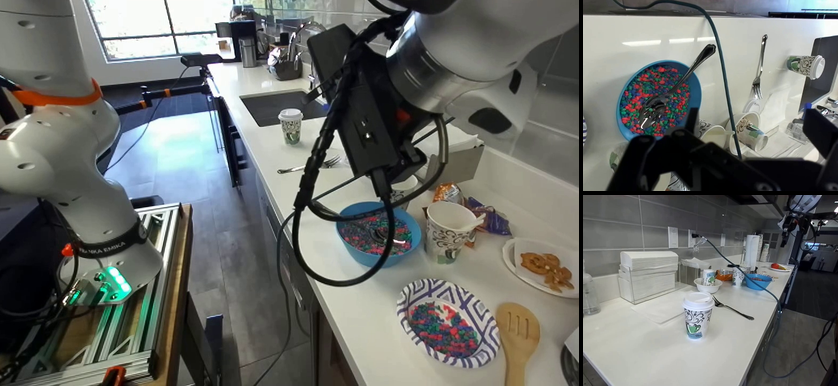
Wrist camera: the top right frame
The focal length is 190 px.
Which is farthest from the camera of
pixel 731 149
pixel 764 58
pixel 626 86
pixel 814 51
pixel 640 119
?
pixel 814 51

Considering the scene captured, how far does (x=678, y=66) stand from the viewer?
0.378 m

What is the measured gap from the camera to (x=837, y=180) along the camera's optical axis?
0.070 meters

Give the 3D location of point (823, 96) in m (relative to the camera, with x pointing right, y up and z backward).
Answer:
(0.804, -0.007, -1.364)

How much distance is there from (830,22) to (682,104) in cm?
95.3

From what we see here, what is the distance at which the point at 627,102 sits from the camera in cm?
34.4

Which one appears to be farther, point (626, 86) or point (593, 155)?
point (593, 155)

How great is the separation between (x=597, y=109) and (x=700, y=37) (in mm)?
265

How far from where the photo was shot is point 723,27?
0.499 metres

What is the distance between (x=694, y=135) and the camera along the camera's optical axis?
4.49 inches

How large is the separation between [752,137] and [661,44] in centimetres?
37.1

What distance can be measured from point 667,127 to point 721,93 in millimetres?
211

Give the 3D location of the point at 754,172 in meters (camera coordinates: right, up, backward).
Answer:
(0.017, -0.030, -0.075)

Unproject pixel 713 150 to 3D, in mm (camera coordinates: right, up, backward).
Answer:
(1, -26, -91)

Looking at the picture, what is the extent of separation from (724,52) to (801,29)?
1.454ft

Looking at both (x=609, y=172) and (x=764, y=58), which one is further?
(x=764, y=58)

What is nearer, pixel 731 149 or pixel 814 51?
pixel 731 149

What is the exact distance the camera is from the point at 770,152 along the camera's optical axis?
77.2 centimetres

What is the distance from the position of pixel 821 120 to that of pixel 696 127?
8.7cm

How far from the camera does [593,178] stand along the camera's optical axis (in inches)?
15.33

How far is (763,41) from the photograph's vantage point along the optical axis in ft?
2.074

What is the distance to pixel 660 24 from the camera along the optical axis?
38.5 centimetres

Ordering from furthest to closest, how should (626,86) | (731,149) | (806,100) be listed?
(806,100), (731,149), (626,86)
